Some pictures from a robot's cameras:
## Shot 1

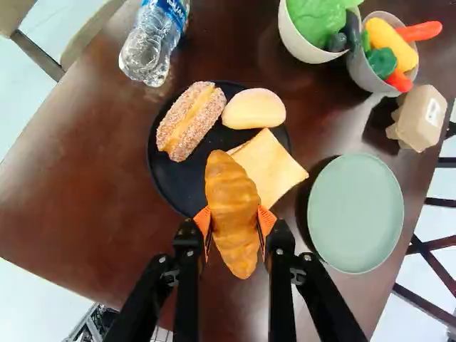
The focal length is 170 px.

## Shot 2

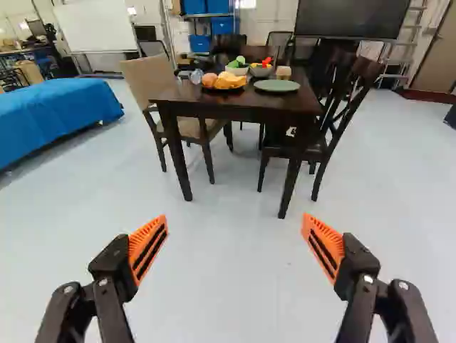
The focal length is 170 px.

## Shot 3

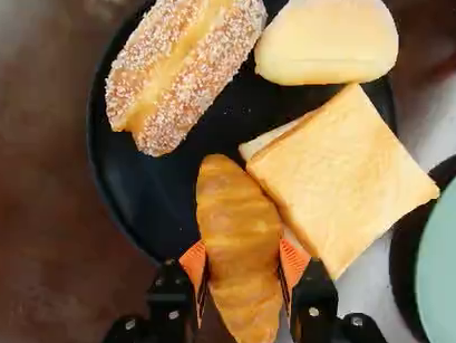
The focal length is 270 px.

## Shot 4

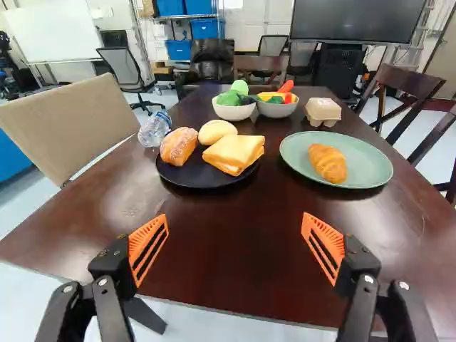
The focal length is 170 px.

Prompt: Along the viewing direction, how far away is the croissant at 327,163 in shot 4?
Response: 0.362 m

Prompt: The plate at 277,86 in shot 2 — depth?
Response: 0.935 m

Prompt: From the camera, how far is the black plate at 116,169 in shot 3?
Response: 0.205 m

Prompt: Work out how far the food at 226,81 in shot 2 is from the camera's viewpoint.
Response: 0.850 m

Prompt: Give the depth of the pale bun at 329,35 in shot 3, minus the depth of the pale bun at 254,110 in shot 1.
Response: -0.086 m

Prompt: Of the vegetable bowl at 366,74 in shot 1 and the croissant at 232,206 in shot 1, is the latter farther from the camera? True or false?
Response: False

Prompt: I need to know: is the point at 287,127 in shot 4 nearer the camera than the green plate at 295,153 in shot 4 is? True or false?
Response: False

